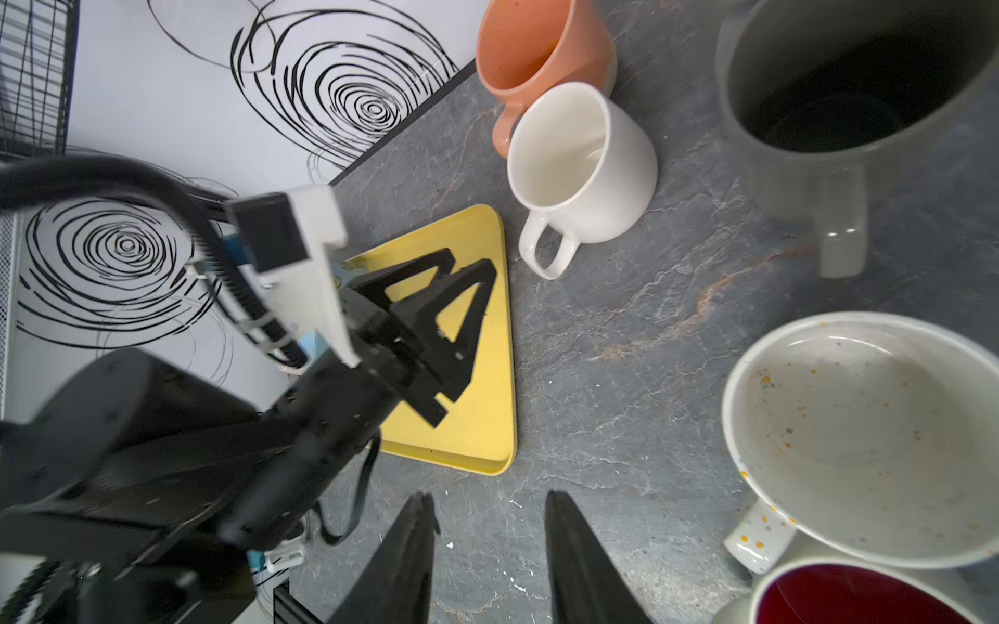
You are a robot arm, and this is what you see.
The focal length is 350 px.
Question: Measuring x from the photo's centre, increasing to the right, is the speckled mug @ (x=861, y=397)'s horizontal error positive or negative?
(A) negative
(B) positive
Answer: B

Question: Suppose the planner flips the frame vertically. Which side, right or left, holds the speckled mug?
(A) right
(B) left
Answer: A

